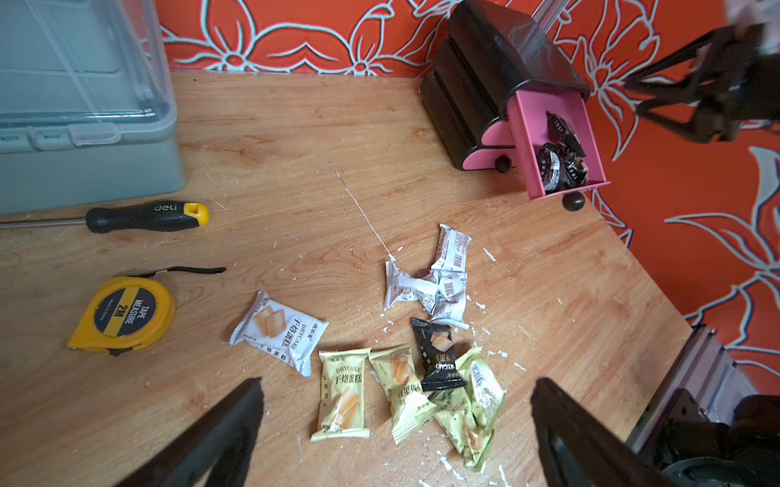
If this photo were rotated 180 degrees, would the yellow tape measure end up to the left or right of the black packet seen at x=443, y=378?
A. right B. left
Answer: A.
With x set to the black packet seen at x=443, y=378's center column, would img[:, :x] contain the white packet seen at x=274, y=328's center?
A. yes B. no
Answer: A.
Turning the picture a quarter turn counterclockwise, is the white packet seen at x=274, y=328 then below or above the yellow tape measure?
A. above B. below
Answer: A.
